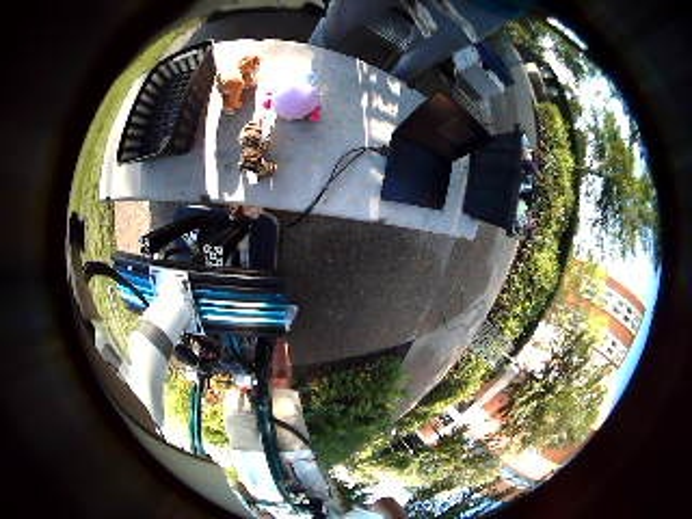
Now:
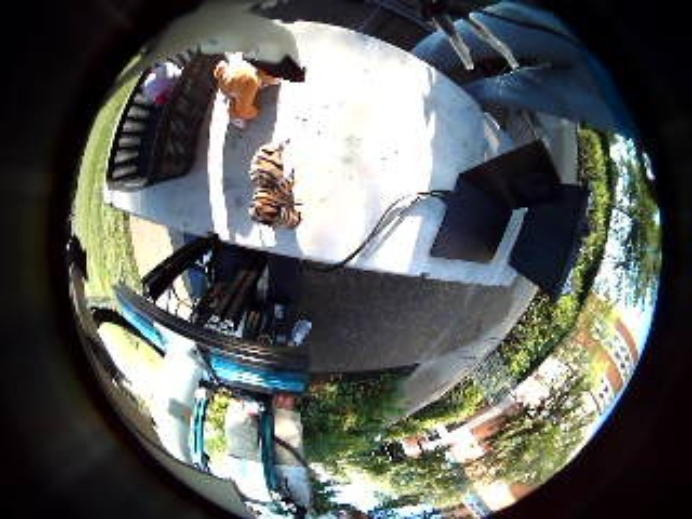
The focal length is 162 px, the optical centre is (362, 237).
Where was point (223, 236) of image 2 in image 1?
[213, 196]
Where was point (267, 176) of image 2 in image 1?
[251, 138]
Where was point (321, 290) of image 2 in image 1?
[301, 271]
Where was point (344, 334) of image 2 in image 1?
[331, 316]
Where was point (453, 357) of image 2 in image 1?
[444, 331]
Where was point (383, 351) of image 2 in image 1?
[373, 330]
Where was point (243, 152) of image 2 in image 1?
[232, 131]
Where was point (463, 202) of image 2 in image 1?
[400, 155]
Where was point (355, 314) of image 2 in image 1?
[338, 292]
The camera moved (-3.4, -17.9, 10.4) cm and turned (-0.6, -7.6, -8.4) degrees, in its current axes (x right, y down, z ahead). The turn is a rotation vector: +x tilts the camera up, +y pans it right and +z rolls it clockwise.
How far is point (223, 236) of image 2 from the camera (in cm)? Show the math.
In image 1: (213, 196)
Lens distortion: too large to triangulate
Depth ≈ 31.0 cm
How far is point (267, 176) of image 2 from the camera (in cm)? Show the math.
In image 1: (251, 138)
Lens distortion: too large to triangulate
Depth ≈ 22.9 cm
